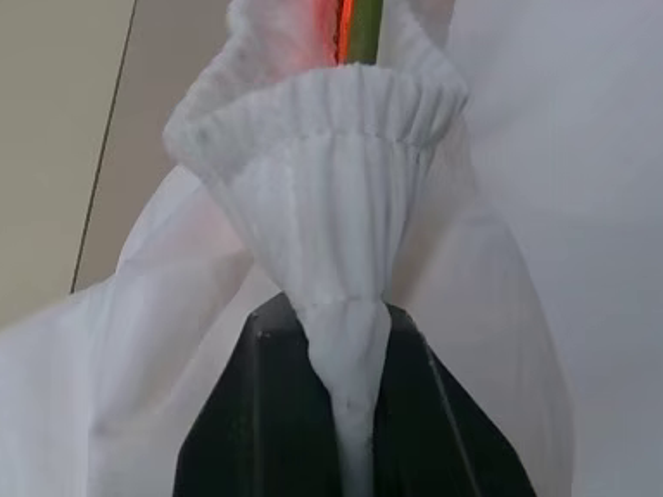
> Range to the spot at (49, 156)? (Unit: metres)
Depth: 0.345 metres.
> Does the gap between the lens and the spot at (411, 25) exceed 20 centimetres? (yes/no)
no
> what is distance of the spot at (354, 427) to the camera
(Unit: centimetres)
It's 6.6 centimetres away.
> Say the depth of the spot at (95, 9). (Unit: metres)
Somewhere near 0.397 metres.
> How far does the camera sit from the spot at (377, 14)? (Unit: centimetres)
Somewhere near 9.9 centimetres.
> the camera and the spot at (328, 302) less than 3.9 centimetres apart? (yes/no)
no
